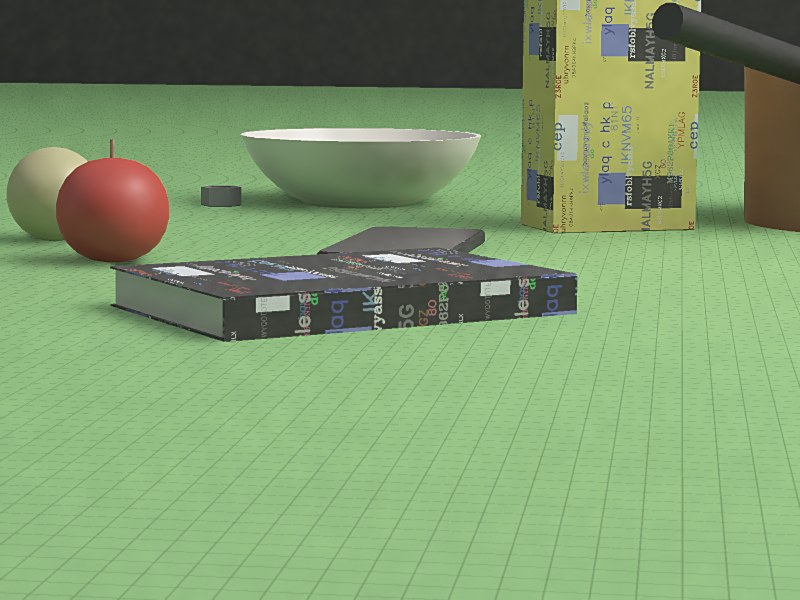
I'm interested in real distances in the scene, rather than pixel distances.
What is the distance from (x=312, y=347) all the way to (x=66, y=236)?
0.32 metres

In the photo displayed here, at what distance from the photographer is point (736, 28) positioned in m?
1.22

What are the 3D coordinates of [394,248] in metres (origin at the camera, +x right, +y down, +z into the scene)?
(-0.003, -0.029, 1.139)

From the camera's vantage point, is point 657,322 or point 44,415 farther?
point 657,322

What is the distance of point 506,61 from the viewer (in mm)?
4136

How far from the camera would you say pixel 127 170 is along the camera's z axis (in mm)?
1113

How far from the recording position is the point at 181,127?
8.398 feet

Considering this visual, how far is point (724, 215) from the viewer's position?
1.44 metres

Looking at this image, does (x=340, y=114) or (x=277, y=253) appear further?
(x=340, y=114)

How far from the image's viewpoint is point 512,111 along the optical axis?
3090 mm

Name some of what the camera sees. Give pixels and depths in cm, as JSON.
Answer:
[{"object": "nut", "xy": [221, 196], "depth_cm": 147.3}]

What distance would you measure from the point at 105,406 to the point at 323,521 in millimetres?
182

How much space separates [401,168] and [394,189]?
0.02 m

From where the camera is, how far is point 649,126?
1315 millimetres

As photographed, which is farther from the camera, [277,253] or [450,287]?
[277,253]

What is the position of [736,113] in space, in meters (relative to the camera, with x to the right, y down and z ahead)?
(0.507, -0.281, 3.079)

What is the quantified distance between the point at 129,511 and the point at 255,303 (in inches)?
12.05

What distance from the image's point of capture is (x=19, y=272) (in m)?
1.09
